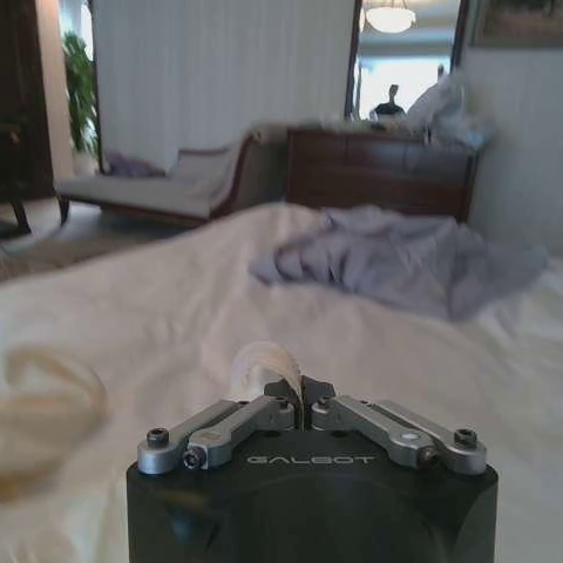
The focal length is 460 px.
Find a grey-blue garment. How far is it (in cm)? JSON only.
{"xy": [420, 264], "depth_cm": 83.9}
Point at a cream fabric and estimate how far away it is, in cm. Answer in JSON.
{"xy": [548, 374], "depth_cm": 58.4}
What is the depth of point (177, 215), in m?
3.16
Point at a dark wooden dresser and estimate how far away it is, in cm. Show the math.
Pixel: (386, 170)
Edge pixels: (288, 164), (473, 182)
Apparent size = sqrt((473 - 288)^2 + (182 - 164)^2) = 186 px
Real size ≈ 112.0 cm
Distance from the camera = focal length * real size / apparent size = 460 * 112.0 / 186 = 277.0 cm
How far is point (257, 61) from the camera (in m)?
3.41
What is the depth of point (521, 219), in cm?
292.7
